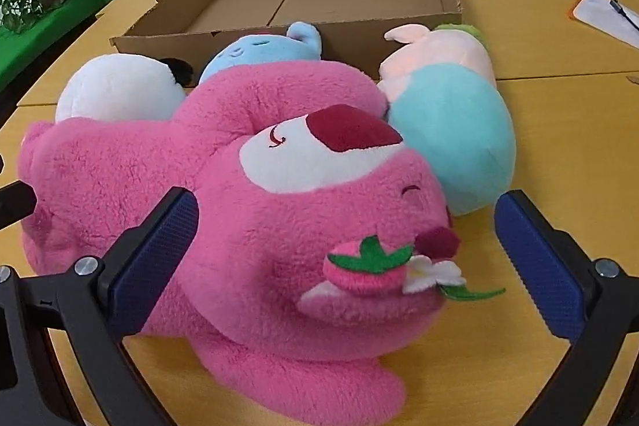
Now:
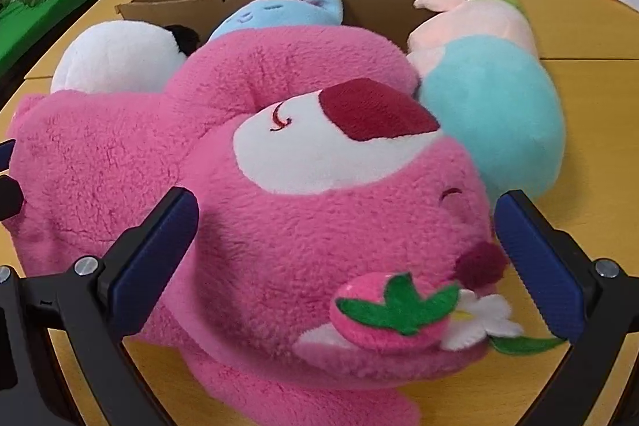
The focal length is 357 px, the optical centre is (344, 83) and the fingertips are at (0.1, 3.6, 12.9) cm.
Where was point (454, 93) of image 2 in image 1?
[418, 115]
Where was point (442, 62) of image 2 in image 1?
[408, 88]
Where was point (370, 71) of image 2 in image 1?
[346, 98]
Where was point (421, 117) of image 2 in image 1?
[387, 133]
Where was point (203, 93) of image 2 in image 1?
[210, 119]
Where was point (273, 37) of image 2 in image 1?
[265, 73]
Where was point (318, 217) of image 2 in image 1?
[310, 208]
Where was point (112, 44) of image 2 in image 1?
[115, 76]
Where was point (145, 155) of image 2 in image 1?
[165, 171]
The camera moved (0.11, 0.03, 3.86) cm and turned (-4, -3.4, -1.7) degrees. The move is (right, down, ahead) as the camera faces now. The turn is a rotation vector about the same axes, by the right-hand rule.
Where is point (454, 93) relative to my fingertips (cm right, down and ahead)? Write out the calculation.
Same point in image 1: (418, 115)
Lens distortion: too large to triangulate
Depth by eye ≈ 18.5 cm
Right of the camera ≈ 5.9 cm
Down from the camera ≈ 0.5 cm
From the fingertips = (right, down, depth) - fingertips = (5.9, 0.5, 18.5) - (0.1, 3.6, 12.9) = (5.8, -3.1, 5.6) cm
If I closed now, would that point be between the fingertips? no
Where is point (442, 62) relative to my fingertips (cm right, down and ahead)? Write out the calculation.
Same point in image 1: (408, 88)
Lens distortion: too large to triangulate
Depth by eye ≈ 20.3 cm
Right of the camera = (x - centre x) × depth / focal length = (442 - 344) × 20.3 / 357 = 5.6 cm
Down from the camera = (y - centre y) × depth / focal length = (62 - 83) × 20.3 / 357 = -1.2 cm
From the fingertips = (right, down, depth) - fingertips = (5.6, -1.2, 20.3) - (0.1, 3.6, 12.9) = (5.5, -4.8, 7.4) cm
If I closed now, would that point be between the fingertips? no
